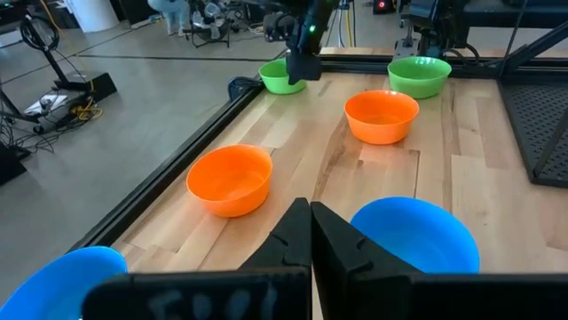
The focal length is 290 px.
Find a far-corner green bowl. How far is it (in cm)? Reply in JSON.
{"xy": [424, 83], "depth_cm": 54.1}
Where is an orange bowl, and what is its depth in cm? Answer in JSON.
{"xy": [227, 181], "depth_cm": 44.5}
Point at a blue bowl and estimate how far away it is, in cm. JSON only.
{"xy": [413, 228], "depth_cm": 32.3}
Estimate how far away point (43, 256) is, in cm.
158.8
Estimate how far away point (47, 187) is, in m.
2.062
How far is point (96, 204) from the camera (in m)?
1.861
